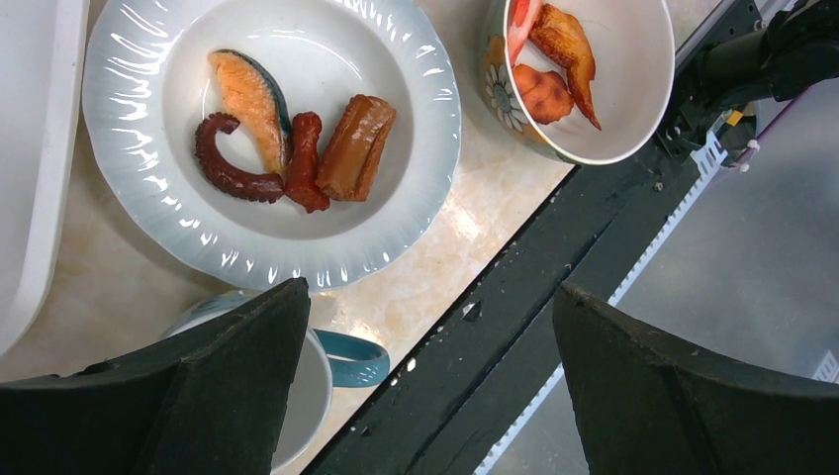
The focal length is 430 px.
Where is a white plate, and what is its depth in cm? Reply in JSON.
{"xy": [339, 48], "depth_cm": 28.0}
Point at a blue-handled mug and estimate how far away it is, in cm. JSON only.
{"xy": [356, 370], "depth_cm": 22.6}
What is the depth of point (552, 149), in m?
0.28
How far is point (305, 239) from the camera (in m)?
0.26
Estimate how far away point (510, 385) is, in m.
0.37
